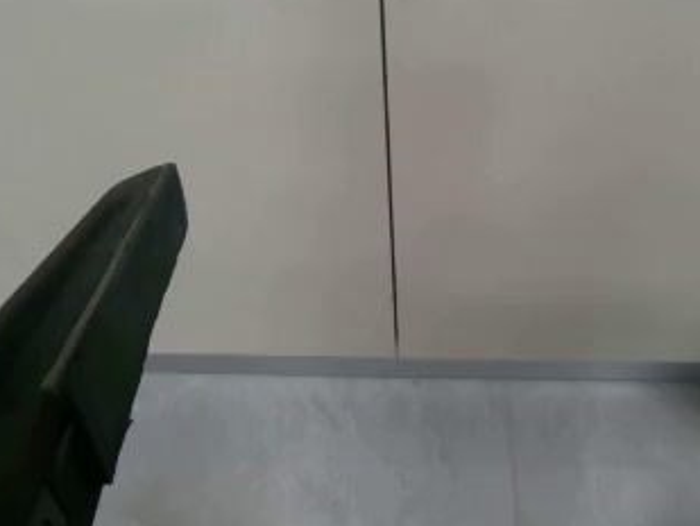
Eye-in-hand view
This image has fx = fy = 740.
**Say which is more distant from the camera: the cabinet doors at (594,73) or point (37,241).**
point (37,241)

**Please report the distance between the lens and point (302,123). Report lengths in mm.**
approx. 505 mm

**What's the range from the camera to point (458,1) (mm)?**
approx. 426 mm

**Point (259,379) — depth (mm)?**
approx. 835 mm

